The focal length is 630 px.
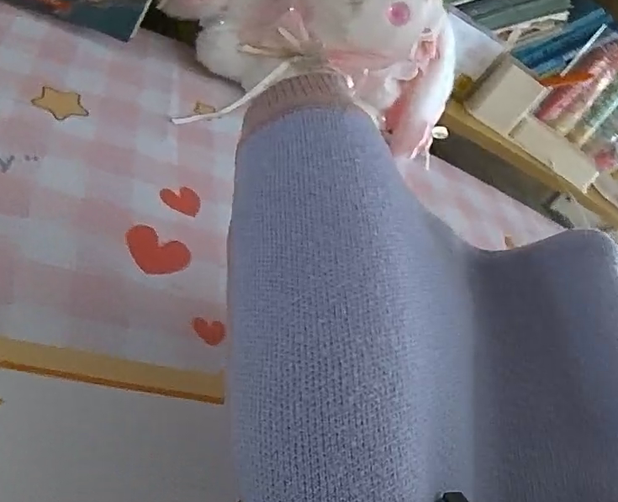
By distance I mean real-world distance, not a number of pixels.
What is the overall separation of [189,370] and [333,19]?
28.4 cm

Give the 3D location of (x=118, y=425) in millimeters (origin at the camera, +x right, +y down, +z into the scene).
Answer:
(-72, 63, 222)

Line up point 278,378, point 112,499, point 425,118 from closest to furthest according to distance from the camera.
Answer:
point 278,378
point 112,499
point 425,118

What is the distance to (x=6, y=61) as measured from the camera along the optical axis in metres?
0.350

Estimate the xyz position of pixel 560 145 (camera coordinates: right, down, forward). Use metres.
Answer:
(0.274, -0.124, 0.654)

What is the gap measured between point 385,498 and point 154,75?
375mm

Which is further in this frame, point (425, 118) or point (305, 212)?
point (425, 118)

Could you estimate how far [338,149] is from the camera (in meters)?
0.169

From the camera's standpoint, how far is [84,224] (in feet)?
0.948

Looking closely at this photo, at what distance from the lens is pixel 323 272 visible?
14.6cm

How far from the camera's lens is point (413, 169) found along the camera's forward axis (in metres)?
0.541

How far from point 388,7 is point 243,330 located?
351 millimetres

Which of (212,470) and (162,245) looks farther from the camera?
(162,245)

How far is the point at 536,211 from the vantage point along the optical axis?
662mm

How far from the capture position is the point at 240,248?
0.153m

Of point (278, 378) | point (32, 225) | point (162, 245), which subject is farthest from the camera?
point (162, 245)

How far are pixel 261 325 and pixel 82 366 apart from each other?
126mm

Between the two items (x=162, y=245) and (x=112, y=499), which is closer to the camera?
(x=112, y=499)

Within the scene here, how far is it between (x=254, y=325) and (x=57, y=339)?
5.18 inches

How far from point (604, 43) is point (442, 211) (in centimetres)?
31.4

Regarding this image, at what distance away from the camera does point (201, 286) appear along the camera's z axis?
0.986 ft

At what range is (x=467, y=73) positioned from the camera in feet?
2.032

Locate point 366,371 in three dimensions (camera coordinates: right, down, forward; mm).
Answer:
(12, 26, 133)
